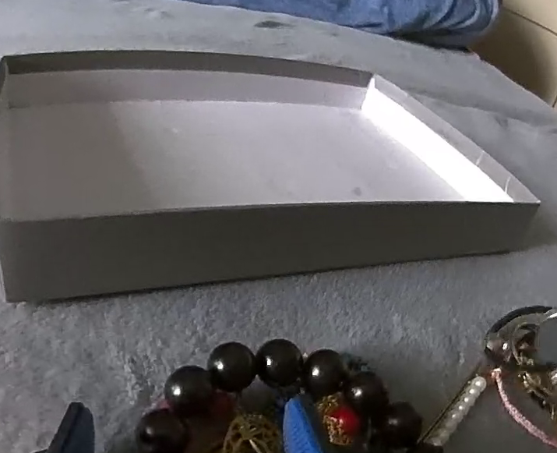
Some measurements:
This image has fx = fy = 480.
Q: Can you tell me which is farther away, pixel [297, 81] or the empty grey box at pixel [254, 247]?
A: pixel [297, 81]
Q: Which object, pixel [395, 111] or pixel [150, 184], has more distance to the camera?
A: pixel [395, 111]
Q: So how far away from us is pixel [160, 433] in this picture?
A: around 112mm
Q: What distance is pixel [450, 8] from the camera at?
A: around 957mm
